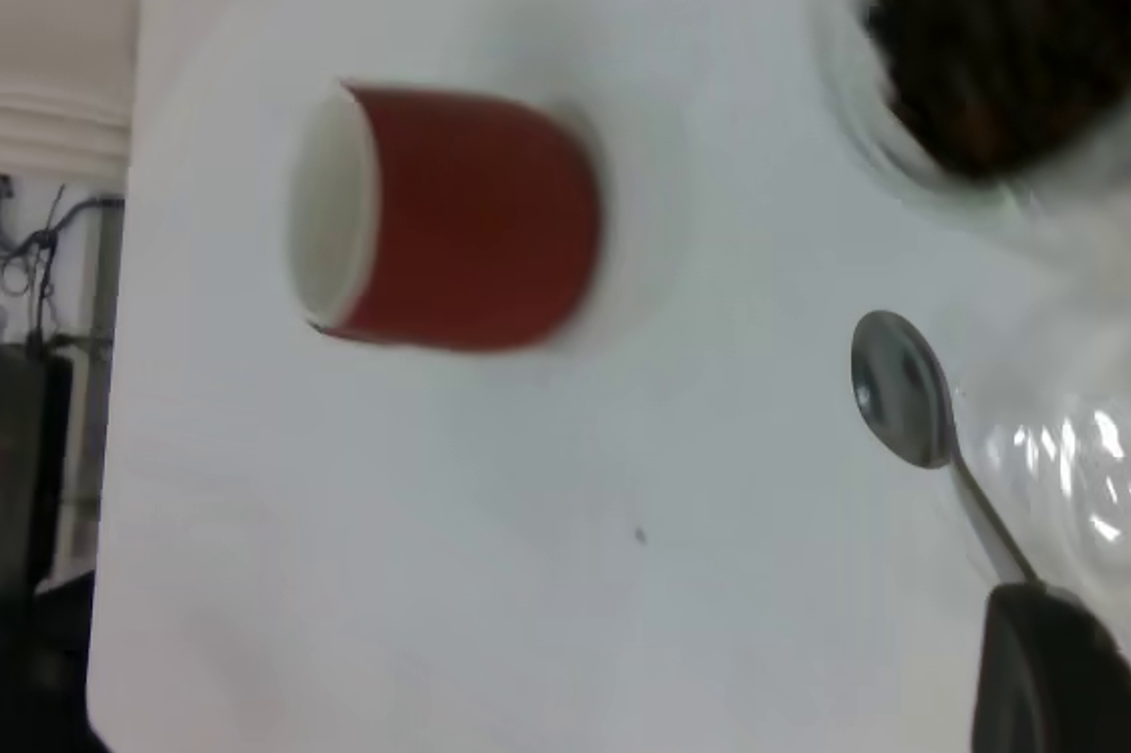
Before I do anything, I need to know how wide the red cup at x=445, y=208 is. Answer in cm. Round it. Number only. 11
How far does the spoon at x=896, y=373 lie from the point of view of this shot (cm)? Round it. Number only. 20
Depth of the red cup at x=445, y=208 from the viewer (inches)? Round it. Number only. 15
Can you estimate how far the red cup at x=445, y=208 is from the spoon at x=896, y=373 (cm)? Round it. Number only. 22
